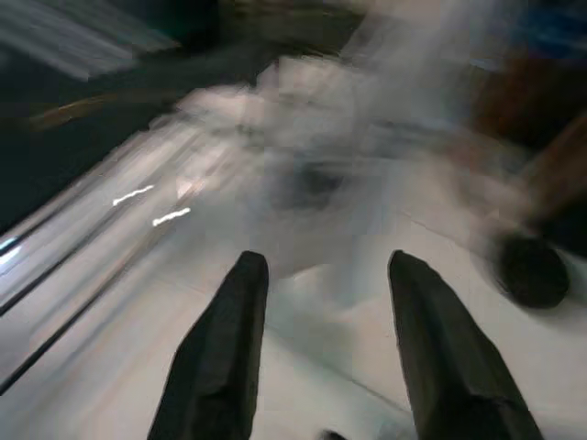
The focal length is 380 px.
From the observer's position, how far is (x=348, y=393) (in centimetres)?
78.4

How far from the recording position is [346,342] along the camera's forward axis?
0.840m

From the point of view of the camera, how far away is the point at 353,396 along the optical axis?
2.564 ft

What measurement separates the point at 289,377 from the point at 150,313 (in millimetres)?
323

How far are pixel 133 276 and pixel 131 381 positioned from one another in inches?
8.72

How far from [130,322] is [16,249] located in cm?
30.9

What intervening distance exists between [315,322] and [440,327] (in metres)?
0.807

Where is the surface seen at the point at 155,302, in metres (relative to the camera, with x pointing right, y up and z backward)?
(-0.313, -0.177, -0.815)

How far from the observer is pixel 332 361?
0.813 meters

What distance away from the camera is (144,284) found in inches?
32.78

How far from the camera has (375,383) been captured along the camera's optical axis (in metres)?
0.801

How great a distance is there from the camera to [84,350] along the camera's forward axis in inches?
29.45

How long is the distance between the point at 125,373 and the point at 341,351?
0.446m

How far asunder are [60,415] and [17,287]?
279 millimetres

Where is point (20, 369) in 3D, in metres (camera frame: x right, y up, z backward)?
(-0.525, -0.280, -0.706)

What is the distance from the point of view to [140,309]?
0.802m

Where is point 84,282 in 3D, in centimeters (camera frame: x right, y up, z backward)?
(-46.6, -13.4, -81.3)

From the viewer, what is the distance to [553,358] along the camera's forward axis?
86.1 cm
